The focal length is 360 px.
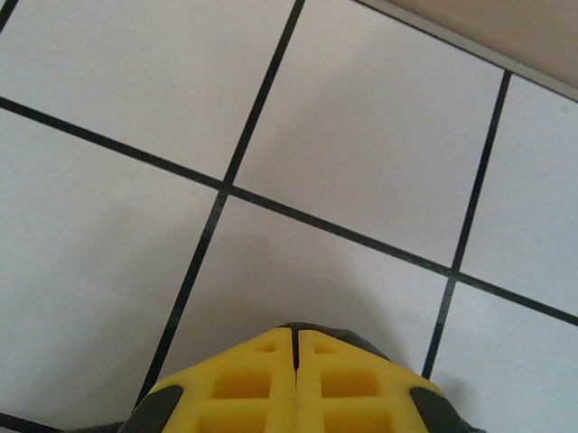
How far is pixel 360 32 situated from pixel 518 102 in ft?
0.26

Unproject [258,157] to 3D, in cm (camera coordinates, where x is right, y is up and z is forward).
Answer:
(-1.1, 2.4, 14.1)

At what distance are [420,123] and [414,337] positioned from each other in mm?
90

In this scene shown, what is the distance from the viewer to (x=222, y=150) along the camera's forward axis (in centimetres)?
13.9

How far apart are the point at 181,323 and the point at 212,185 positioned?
5.2 cm

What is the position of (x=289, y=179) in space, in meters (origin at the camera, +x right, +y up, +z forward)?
(0.001, 0.016, 0.142)

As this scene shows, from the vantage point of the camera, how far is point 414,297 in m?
0.14

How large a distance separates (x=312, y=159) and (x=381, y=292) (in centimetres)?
6.0

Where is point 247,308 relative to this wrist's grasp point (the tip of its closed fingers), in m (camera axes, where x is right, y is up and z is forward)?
(-0.016, 0.000, 0.040)

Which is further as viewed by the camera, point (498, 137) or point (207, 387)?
point (498, 137)

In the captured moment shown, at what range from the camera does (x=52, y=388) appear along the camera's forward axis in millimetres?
121

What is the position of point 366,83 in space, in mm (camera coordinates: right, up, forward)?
(34, 58, 151)

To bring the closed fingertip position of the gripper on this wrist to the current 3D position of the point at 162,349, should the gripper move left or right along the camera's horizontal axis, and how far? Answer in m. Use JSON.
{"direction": "left", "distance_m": 0.046}

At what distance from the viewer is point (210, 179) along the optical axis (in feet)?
0.45

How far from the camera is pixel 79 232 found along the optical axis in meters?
0.13

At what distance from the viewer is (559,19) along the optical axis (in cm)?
14.8

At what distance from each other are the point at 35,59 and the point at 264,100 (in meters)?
0.09

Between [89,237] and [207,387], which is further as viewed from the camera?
[89,237]

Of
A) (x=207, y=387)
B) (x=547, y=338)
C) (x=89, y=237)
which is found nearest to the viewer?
(x=207, y=387)

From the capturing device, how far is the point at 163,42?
0.14 meters

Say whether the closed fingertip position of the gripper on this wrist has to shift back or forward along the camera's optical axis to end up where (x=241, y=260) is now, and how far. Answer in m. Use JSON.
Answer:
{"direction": "forward", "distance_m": 0.042}

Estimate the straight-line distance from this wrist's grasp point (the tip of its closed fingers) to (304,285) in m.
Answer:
0.04

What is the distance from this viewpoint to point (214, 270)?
0.13 meters

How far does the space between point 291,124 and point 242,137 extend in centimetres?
2.1

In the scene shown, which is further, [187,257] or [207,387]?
[187,257]

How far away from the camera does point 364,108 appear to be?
5.91 inches

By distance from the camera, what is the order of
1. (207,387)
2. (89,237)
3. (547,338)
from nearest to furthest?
(207,387), (89,237), (547,338)
